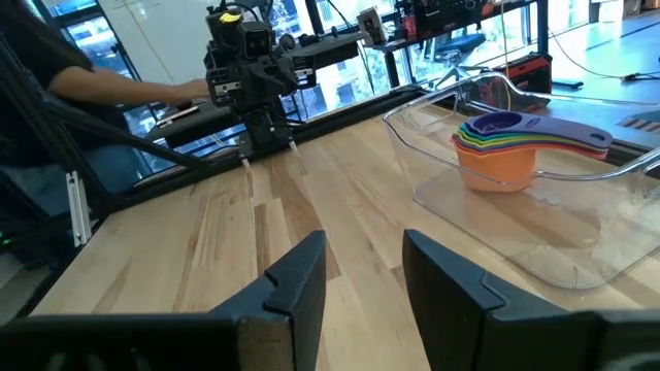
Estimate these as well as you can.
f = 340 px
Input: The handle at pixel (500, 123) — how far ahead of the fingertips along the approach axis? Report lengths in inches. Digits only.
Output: 10.6
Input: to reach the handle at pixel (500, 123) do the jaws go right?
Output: Yes.
